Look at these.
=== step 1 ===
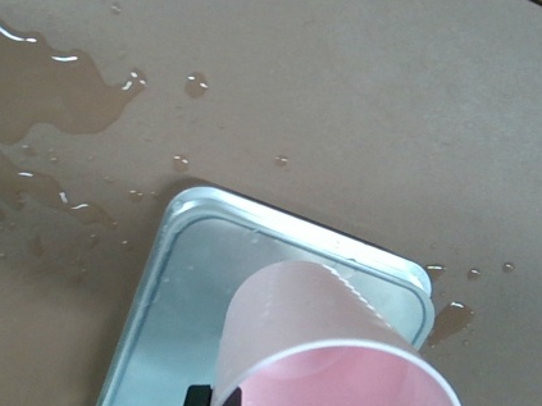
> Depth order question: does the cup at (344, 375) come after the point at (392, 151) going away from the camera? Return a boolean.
false
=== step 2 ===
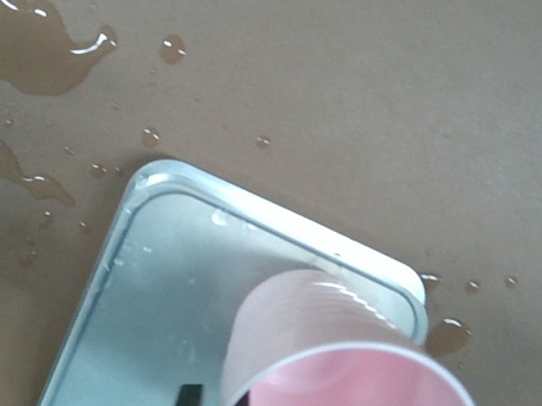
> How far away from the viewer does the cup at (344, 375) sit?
8.0 inches
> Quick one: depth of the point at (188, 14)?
8.5 inches
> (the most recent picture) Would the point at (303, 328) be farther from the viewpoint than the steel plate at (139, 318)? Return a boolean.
false
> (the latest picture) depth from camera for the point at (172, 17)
8.5 inches
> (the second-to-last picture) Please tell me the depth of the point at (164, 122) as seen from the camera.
9.7 inches
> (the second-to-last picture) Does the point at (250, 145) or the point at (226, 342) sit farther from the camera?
the point at (250, 145)
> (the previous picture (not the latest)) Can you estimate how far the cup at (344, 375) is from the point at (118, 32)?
7.3 inches
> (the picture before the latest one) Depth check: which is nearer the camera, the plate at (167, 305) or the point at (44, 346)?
the plate at (167, 305)
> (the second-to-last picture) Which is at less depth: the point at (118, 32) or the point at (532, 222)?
the point at (118, 32)
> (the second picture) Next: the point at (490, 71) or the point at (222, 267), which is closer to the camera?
the point at (222, 267)
